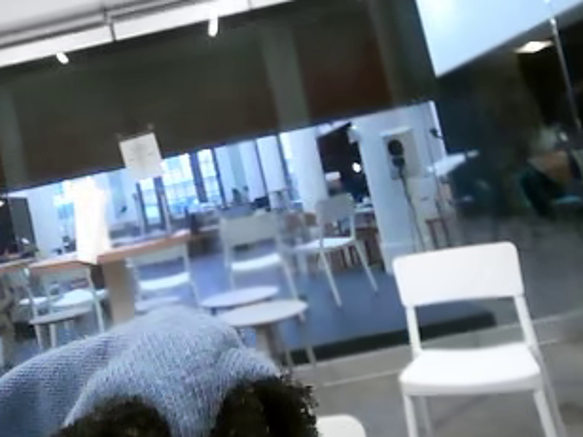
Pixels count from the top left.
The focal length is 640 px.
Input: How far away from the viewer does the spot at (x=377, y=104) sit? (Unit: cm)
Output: 385 cm
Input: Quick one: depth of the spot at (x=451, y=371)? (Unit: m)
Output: 2.30 m
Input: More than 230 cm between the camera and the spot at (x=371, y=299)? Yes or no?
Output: Yes
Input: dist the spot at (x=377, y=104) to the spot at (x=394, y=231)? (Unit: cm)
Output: 74 cm
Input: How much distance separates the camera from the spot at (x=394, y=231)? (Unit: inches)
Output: 156 in
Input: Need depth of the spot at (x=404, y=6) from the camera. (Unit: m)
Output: 3.78 m
